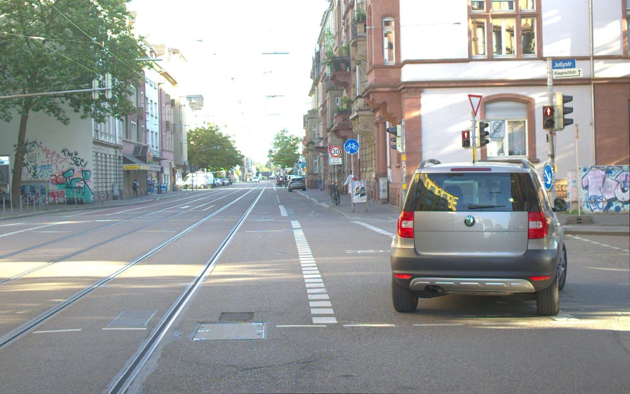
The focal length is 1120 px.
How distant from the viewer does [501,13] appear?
42.1 m

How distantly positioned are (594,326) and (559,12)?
106 ft

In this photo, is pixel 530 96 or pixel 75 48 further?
pixel 75 48

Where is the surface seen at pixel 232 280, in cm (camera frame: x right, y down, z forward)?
(-118, 127, 1647)

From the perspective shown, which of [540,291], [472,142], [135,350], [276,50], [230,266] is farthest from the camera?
[276,50]

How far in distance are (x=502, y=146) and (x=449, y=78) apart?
3334 millimetres

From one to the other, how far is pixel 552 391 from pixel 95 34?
216ft

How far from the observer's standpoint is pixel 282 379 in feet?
28.2

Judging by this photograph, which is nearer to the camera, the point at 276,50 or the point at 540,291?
the point at 540,291

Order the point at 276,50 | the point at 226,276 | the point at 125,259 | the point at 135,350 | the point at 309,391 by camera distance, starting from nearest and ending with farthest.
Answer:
1. the point at 309,391
2. the point at 135,350
3. the point at 226,276
4. the point at 125,259
5. the point at 276,50

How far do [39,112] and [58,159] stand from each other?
343cm

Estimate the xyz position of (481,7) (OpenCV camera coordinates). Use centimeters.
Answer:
(635, -694, 4227)

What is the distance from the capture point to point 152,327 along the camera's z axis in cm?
1135

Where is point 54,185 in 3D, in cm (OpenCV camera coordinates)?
(-1763, -55, 7676)

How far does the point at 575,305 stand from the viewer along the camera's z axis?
1316 cm

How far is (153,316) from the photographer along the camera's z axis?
12.2 metres

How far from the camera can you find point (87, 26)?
221 feet

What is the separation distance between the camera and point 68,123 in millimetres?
77244

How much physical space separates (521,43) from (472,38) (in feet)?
20.5

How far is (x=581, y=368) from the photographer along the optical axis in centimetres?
912

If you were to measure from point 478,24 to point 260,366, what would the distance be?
34.5 meters

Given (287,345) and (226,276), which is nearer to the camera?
(287,345)

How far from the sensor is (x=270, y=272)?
1766cm
